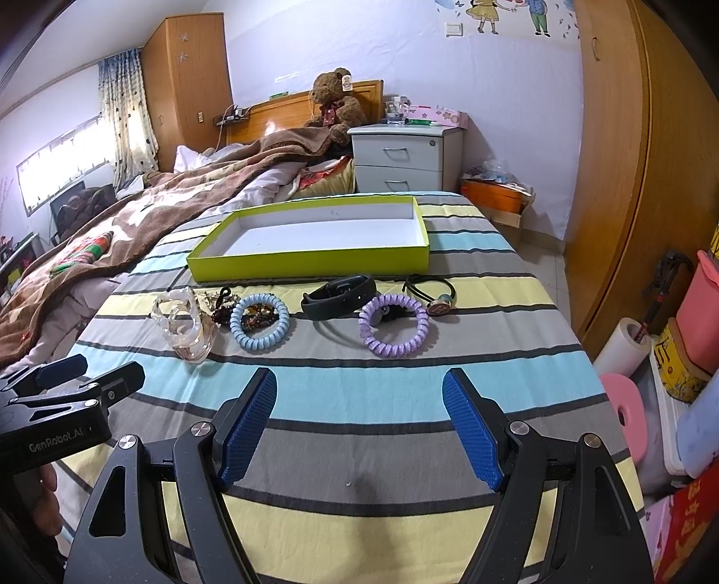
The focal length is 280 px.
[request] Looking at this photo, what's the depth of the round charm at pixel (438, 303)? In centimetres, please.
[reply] 21.4
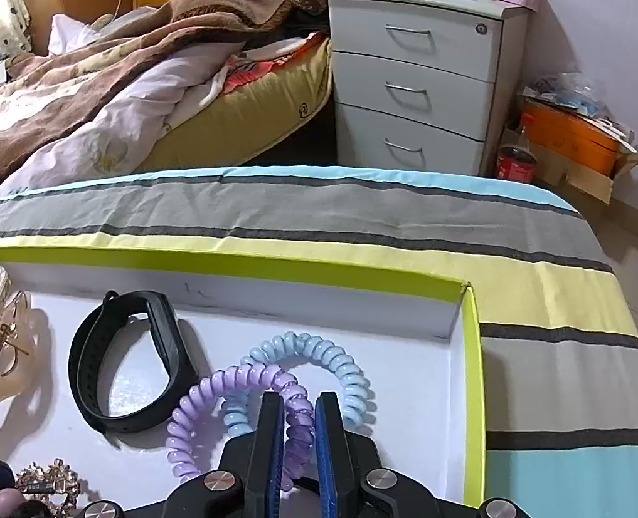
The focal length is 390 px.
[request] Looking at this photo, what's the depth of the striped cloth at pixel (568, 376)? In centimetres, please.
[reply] 13.8
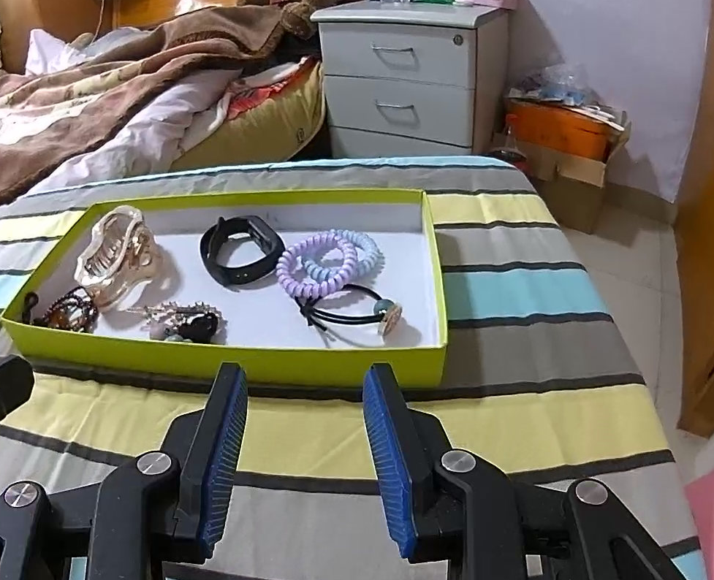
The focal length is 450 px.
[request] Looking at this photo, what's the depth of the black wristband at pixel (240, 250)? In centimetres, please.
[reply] 32.4
